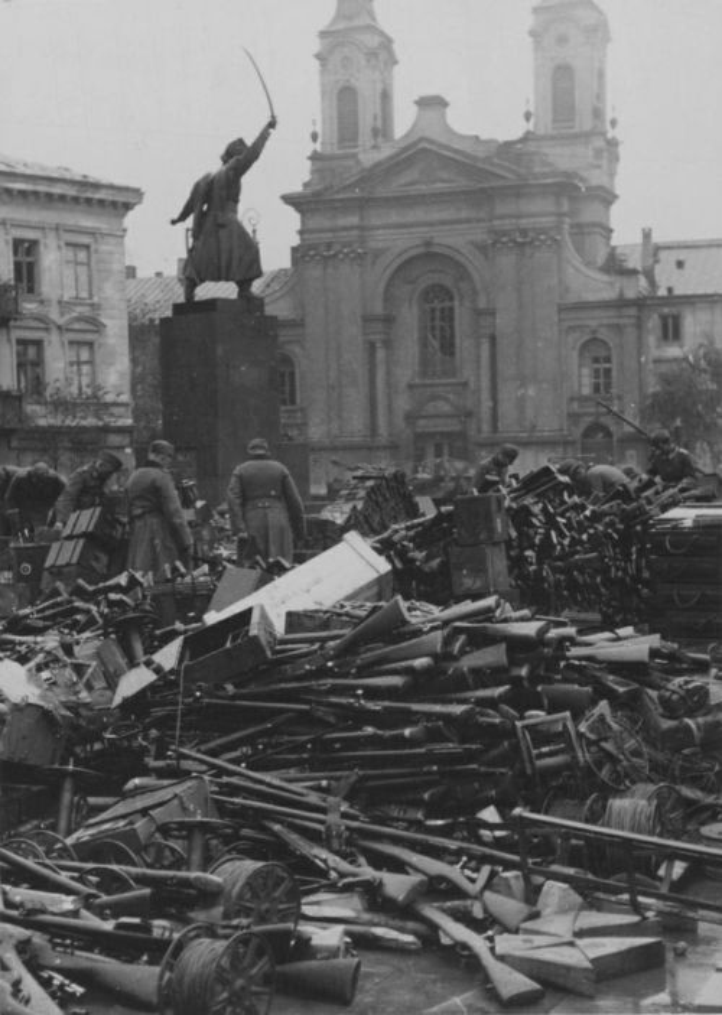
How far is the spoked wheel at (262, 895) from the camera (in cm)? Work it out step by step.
Endpoints: (222, 893), (300, 893)
Real span ≈ 30.6 cm
Span in pixels = 300 − 222 = 78 px
Focal length ≈ 1570 px
Depth = focal length × real span / span in pixels = 1570 × 30.6 / 78 = 615.9 cm
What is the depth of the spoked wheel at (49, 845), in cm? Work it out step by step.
Endpoints: (30, 832), (75, 858)
Real span ≈ 23.4 cm
Span in pixels = √((75 − 30)² + (858 − 832)²) = 52 px
Depth = focal length × real span / span in pixels = 1570 × 23.4 / 52 = 706.5 cm
